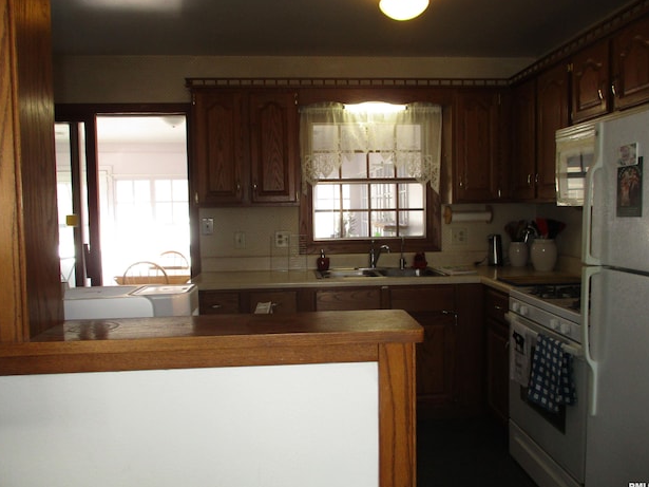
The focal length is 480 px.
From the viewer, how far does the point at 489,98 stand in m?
3.30

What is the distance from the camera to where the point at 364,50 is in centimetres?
331

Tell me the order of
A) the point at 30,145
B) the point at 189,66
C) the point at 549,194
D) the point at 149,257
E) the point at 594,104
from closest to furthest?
the point at 30,145
the point at 594,104
the point at 549,194
the point at 189,66
the point at 149,257

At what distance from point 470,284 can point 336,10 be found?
181 centimetres

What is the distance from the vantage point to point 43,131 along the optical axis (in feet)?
3.42

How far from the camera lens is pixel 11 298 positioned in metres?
0.96

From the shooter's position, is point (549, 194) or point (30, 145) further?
point (549, 194)

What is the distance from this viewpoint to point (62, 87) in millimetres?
3348

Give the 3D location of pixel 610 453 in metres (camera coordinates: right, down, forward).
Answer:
(1.06, 0.78, 1.76)

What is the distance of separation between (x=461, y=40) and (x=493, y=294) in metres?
1.68

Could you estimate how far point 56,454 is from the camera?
0.99 m

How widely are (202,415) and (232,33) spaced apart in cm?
258

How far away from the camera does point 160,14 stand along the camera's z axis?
266cm

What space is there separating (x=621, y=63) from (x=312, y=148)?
1871 mm

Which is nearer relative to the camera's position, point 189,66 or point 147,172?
point 189,66

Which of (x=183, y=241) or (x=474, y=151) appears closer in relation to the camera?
(x=474, y=151)

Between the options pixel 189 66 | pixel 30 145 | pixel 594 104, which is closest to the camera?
pixel 30 145

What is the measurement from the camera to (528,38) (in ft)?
10.3

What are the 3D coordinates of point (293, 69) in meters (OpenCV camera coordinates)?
(-0.22, -1.26, 3.44)

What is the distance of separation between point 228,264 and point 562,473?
2.38 m

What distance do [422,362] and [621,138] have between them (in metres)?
1.80

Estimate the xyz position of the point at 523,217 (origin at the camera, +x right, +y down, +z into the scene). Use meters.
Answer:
(1.52, -0.20, 3.63)

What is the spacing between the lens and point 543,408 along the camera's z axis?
2.13m
